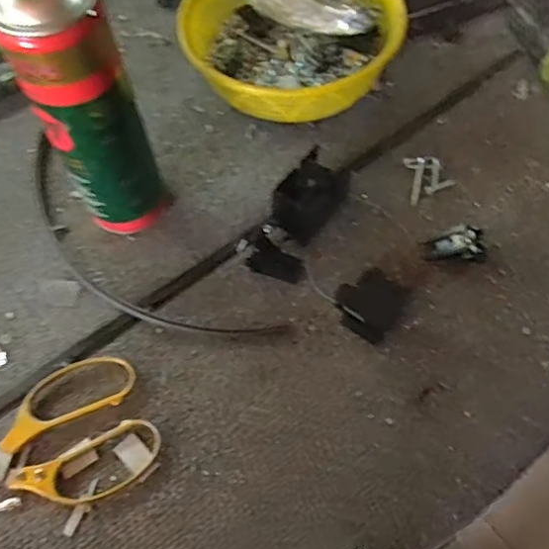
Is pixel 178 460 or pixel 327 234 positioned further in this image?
pixel 327 234

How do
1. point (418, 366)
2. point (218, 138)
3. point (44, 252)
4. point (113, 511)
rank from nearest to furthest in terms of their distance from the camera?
1. point (113, 511)
2. point (418, 366)
3. point (44, 252)
4. point (218, 138)

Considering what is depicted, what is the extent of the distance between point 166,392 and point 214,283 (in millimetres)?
93

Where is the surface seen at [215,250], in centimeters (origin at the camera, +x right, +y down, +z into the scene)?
(-4.8, -1.9, 47.1)

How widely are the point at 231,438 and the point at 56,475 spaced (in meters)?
0.118

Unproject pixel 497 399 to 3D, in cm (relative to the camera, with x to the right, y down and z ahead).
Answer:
(15.7, 8.8, 41.2)

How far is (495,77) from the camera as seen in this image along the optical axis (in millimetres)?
558

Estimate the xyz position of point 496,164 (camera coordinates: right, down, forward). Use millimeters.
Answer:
(193, -96, 506)

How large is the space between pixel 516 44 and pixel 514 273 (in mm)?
252

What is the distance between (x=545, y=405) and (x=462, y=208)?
17.0 centimetres

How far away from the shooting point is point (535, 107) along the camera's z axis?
532 mm

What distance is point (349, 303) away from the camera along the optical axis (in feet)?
1.393

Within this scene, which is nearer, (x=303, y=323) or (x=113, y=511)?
(x=113, y=511)

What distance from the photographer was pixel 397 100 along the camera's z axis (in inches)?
21.58

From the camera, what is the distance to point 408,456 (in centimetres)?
39.5

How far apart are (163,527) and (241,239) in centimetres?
22.0

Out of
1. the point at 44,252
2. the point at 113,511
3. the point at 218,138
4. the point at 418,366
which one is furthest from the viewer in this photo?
the point at 218,138

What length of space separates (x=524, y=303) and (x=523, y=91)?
21.9cm

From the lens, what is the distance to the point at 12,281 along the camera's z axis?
1.510ft

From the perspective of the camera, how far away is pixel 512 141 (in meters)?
0.519

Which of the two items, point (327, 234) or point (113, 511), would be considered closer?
point (113, 511)

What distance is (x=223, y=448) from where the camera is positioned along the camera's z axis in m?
0.399

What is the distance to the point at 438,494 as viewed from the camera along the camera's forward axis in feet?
1.259
